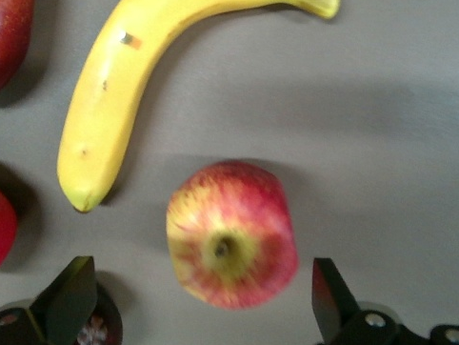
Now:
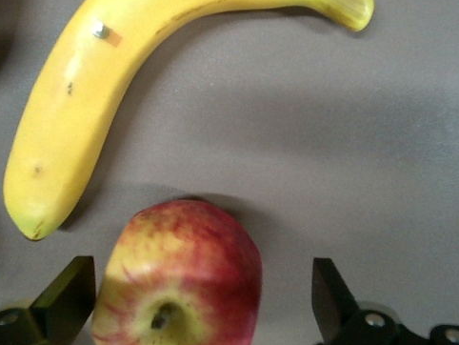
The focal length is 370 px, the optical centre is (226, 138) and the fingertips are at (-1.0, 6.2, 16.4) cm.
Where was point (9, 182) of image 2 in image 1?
[62, 164]
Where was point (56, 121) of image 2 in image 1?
[96, 112]
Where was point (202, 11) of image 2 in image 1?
[202, 15]
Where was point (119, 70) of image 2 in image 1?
[141, 67]
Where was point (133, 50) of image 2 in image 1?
[151, 50]
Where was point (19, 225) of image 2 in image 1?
[71, 200]
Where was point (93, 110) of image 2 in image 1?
[124, 100]
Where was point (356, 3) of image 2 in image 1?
out of view
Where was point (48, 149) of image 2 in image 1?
[91, 134]
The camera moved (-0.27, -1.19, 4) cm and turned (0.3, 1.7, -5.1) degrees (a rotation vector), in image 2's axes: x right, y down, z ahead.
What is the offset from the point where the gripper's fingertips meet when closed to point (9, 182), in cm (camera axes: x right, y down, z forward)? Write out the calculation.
In image 1: (62, 164)
Lens distortion: small
With the camera's turn undone = (62, 164) rotated by (-0.3, -1.7, 5.1) degrees = (47, 151)
Shift in x = 47 − 9 = 38 px
Pixels from centre = 47 − 226 = -179 px
Depth = (focal length × move right − pixels from centre × move ahead) / shift = (370 × (-0.27) − (-179) × 4) / 38 = (-99.9 − (-716)) / 38 = 616.1 / 38 = 16.2 cm
Right of the camera = (x − centre x) × depth / focal length = (9 − 226) × 16.2 / 370 = -9.5 cm
Down from the camera = (y − centre y) × depth / focal length = (182 − 138) × 16.2 / 370 = 1.9 cm
Offset = (right, down, depth) − fingertips = (-9.5, 1.9, 16.2) − (-1.0, 6.2, 16.4) = (-8.5, -4.3, -0.2) cm
Would the fingertips close on that exact spot? no
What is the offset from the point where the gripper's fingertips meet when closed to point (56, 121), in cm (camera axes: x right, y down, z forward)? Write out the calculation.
In image 1: (96, 112)
Lens distortion: small
With the camera's turn undone = (96, 112) rotated by (-0.3, -1.7, 5.1) degrees = (86, 102)
Shift in x = 86 − 56 = 30 px
Pixels from centre = 86 − 226 = -140 px
Depth = (focal length × move right − pixels from centre × move ahead) / shift = (370 × (-0.27) − (-140) × 4) / 30 = (-99.9 − (-560)) / 30 = 460.1 / 30 = 15.3 cm
Right of the camera = (x − centre x) × depth / focal length = (56 − 226) × 15.3 / 370 = -7.0 cm
Down from the camera = (y − centre y) × depth / focal length = (121 − 138) × 15.3 / 370 = -0.7 cm
Offset = (right, down, depth) − fingertips = (-7.0, -0.7, 15.3) − (-1.0, 6.2, 16.4) = (-6.0, -6.9, -1.1) cm
Would the fingertips close on that exact spot? no
